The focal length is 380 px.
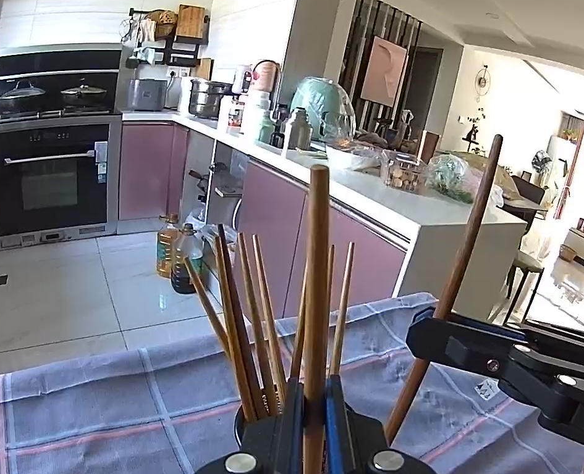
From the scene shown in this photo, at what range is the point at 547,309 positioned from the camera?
297.1 centimetres

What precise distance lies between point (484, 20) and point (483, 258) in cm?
355.1

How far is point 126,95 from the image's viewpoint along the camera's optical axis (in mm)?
2243

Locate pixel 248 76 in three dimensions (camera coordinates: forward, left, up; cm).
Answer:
(183.9, 22.9, 83.3)

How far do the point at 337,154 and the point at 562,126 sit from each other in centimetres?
589.4

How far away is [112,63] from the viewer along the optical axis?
2.16 meters

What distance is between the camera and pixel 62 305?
4.969 feet

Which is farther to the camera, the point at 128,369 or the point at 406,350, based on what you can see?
the point at 406,350

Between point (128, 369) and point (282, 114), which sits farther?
point (282, 114)

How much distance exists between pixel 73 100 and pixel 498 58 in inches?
188.54

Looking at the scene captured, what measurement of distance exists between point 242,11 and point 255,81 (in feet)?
2.44

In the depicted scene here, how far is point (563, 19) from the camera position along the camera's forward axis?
7.208 ft

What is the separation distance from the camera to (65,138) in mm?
1853

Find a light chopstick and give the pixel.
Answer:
(317, 294)

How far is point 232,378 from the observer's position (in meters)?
0.38

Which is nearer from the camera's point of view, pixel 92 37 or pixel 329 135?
pixel 329 135

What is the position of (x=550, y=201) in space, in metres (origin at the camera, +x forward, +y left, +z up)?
(4.876, -3.927, 0.687)

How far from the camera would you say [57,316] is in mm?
1436
